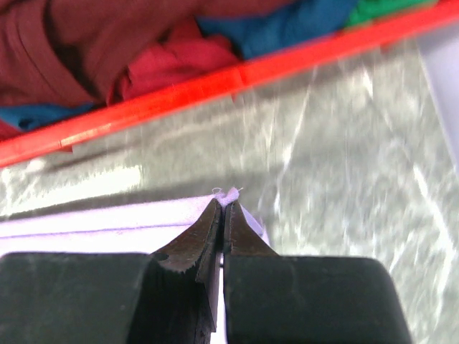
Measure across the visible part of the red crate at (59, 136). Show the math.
True span ≈ 1.6 cm
Edge pixels: (224, 69), (232, 93)
Span in pixels = √((232 − 224)² + (93 − 69)²) = 25 px
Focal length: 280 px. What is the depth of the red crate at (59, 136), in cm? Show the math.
Depth = focal length × true span ÷ span in pixels = 280 × 1.6 ÷ 25 = 17.9 cm
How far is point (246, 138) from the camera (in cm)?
25.9
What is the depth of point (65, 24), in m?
0.163
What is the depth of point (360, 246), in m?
0.270
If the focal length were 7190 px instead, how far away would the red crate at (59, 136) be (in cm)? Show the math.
Depth = focal length × true span ÷ span in pixels = 7190 × 1.6 ÷ 25 = 460.2 cm
